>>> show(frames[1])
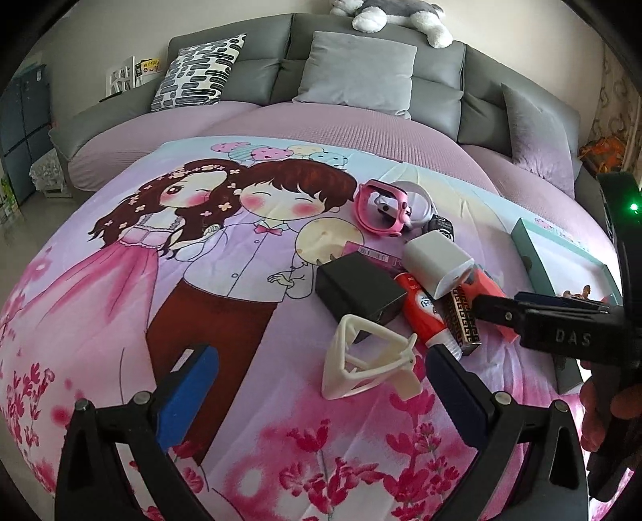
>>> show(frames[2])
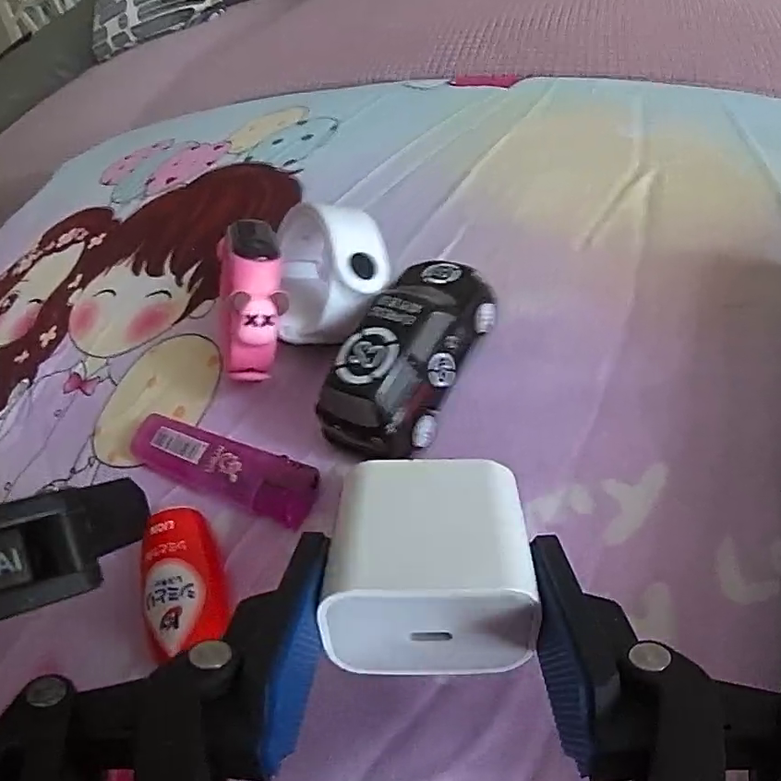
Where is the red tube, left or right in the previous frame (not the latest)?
right
